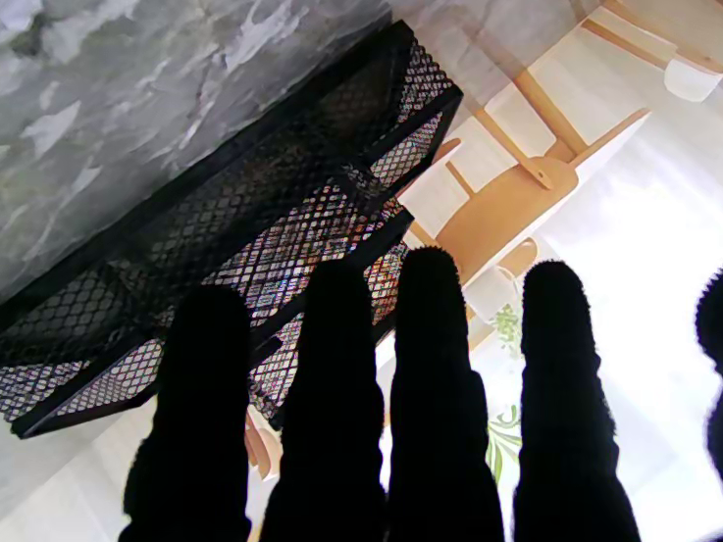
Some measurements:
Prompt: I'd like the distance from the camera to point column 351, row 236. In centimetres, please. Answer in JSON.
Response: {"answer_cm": 24.2}

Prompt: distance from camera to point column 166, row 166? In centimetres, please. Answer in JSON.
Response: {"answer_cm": 20.1}

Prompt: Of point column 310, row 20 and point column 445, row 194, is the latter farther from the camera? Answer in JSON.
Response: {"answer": true}

